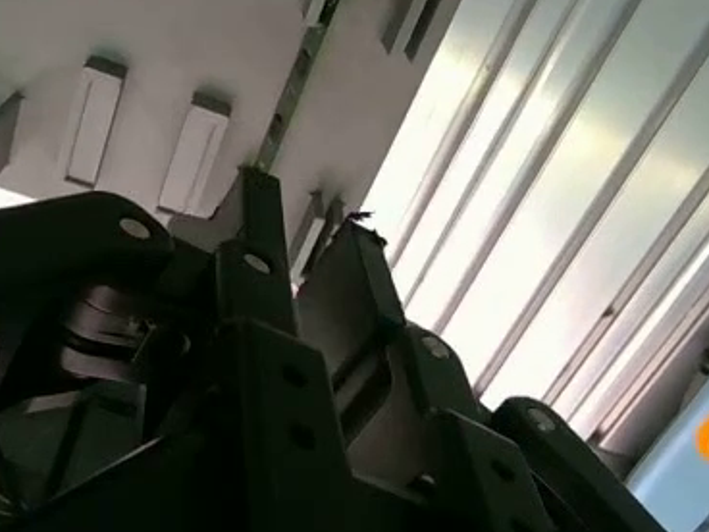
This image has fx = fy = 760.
Point (632, 357) sits 42 cm from the camera.
The depth of point (411, 305) is 40 cm.
In this image, the depth of point (509, 274) is roughly 40 cm.
The range from the camera to point (47, 35) is 31 cm.
Subtracting the depth of point (367, 469) from that of point (708, 79) gives 24 cm.
The actual distance between point (509, 274) and point (708, 79) is close to 12 cm.
A string stretched from point (137, 257) to point (411, 305) would measure 30 cm.
